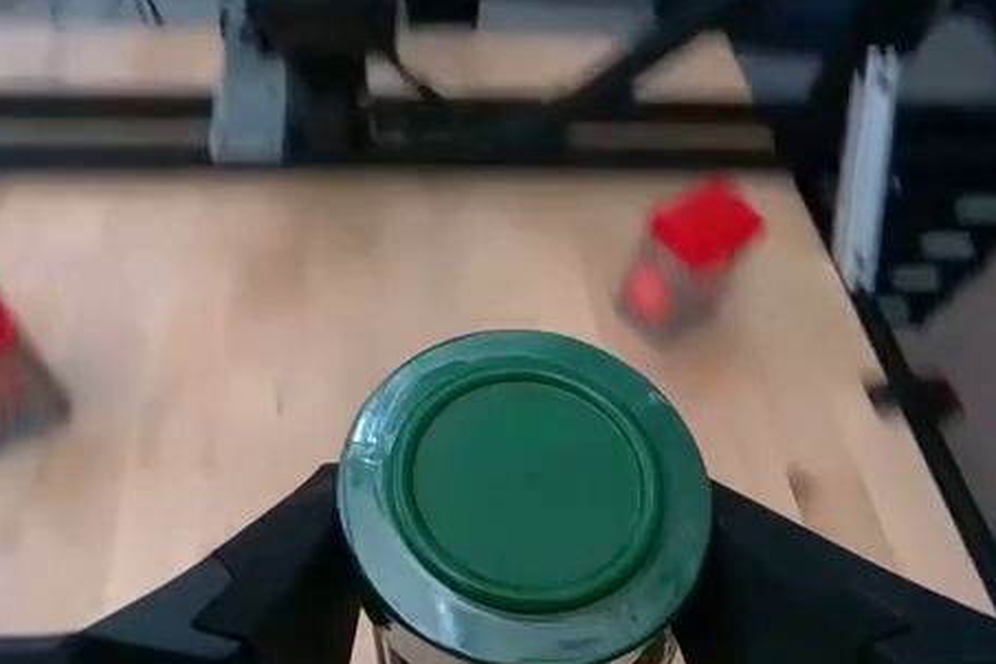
- From the wrist camera view, how far is the green lid at [530, 515] from the fingertips? Answer in meters.
- 0.028 metres.
